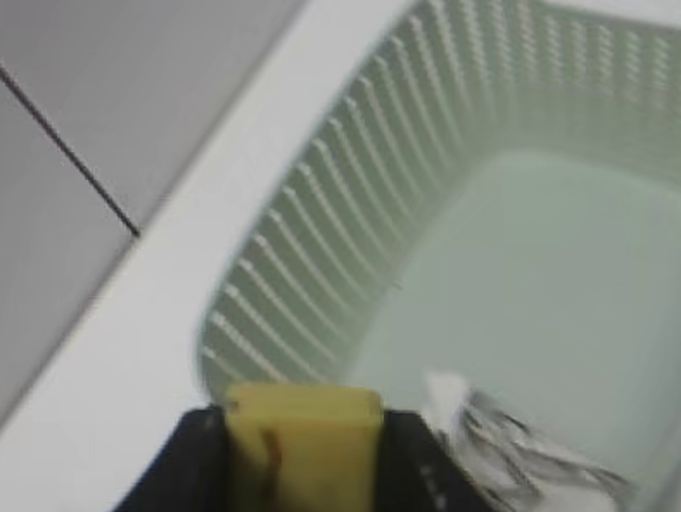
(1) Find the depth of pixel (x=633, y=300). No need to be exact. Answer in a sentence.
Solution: The depth of pixel (x=633, y=300) is 35 centimeters.
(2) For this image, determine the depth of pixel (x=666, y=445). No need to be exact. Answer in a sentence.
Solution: The z-distance from the camera to pixel (x=666, y=445) is 31 centimeters.
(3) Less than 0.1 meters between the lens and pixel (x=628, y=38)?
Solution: no
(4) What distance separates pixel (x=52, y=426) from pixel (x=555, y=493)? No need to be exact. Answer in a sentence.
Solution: A string stretched from pixel (x=52, y=426) to pixel (x=555, y=493) would measure 23 centimeters.
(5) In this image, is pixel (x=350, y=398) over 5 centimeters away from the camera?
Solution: yes
